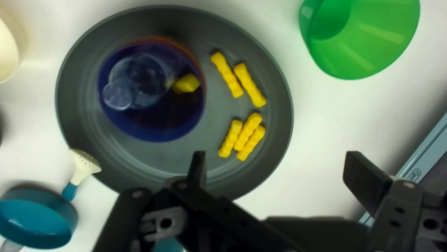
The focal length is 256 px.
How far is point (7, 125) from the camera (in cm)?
31.2
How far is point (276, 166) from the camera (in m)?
0.315
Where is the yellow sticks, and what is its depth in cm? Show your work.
Location: (248, 131)
Edge pixels: (234, 150), (258, 113)
Span in pixels = sqrt((258 - 234)**2 + (150 - 113)**2) = 44 px
Physical span ~ 5.6 cm
Depth = focal length * physical span / span in pixels = 256 * 5.6 / 44 = 32.6 cm
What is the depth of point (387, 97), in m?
0.305
